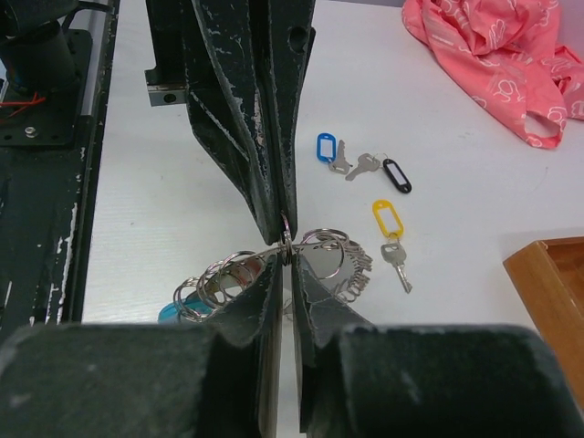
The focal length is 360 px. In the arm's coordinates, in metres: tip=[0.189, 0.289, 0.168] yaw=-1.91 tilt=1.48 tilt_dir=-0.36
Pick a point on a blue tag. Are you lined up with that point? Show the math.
Blue tag: at (325, 140)
Where the gripper would land if lowered vertically: (250, 353)
Gap right in the image ≈ 0.073 m
Gap up in the image ≈ 0.245 m
Image right, in the arm's axes = (cos(yaw), sin(yaw)) = (cos(-1.91), sin(-1.91)) = (-0.333, -0.943)
Image up, in the arm's axes = (-sin(yaw), cos(yaw)) = (0.943, -0.333)
Move = gap right × image right + gap up × image up = 0.073 × (-0.333, -0.943) + 0.245 × (0.943, -0.333) = (0.207, -0.150) m
New position = tip + move = (0.189, 0.289) + (0.207, -0.150) = (0.396, 0.139) m
Distance to move = √(0.207² + (-0.150)²) = 0.256 m
Lined up (within 0.02 m)? 0.256 ≥ 0.02, so no
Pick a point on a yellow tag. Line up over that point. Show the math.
Yellow tag: at (381, 205)
Where the gripper would land if lowered vertically: (250, 353)
Gap right in the image ≈ 0.132 m
Gap up in the image ≈ 0.159 m
Image right, in the arm's axes = (cos(yaw), sin(yaw)) = (cos(-1.91), sin(-1.91)) = (-0.333, -0.943)
Image up, in the arm's axes = (-sin(yaw), cos(yaw)) = (0.943, -0.333)
Move = gap right × image right + gap up × image up = 0.132 × (-0.333, -0.943) + 0.159 × (0.943, -0.333) = (0.106, -0.177) m
New position = tip + move = (0.189, 0.289) + (0.106, -0.177) = (0.295, 0.112) m
Distance to move = √(0.106² + (-0.177)²) = 0.206 m
Lined up to begin with (within 0.02 m)? 0.206 ≥ 0.02, so no
